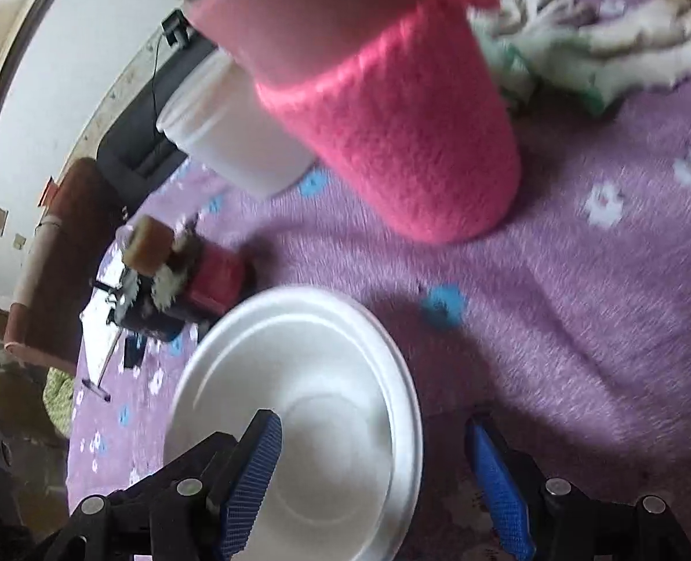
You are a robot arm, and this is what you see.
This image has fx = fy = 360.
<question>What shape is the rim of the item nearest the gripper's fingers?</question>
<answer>Its rim is round.</answer>
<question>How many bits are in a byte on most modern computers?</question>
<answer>Eight bits</answer>
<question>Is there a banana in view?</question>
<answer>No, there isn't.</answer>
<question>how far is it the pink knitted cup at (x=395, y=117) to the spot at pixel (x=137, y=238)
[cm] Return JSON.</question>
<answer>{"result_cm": 16}</answer>
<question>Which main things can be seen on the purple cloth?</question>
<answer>White bowl, pink fuzzy cup-shaped item, white tub, crumpled cloth, pen</answer>
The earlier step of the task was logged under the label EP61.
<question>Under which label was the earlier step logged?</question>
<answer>The earlier step was logged under the label EP61.</answer>
